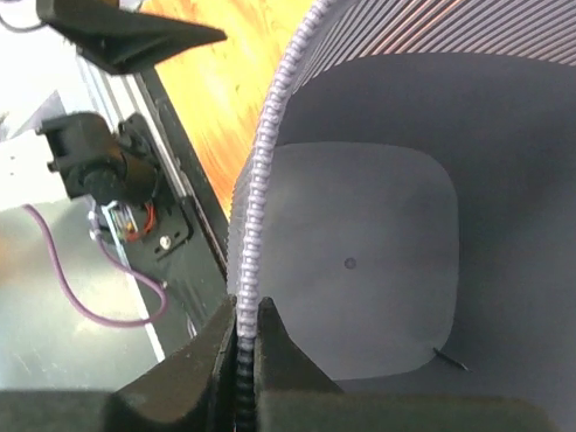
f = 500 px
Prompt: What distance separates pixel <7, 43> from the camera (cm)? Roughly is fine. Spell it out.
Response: Seventy-three centimetres

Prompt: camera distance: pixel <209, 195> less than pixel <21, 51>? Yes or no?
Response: Yes

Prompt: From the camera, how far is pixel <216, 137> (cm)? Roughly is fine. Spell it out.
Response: Sixty-one centimetres

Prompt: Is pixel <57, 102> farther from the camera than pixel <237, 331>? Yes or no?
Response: Yes

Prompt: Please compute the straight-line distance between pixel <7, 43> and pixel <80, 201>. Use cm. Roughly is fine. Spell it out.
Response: Twenty-six centimetres

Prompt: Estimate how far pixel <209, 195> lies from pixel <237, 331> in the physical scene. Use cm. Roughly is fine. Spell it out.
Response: Fifty-one centimetres

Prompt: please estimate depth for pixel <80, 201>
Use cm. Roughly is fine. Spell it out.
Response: Seventy centimetres

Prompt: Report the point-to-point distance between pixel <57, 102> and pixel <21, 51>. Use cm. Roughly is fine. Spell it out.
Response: Nine centimetres

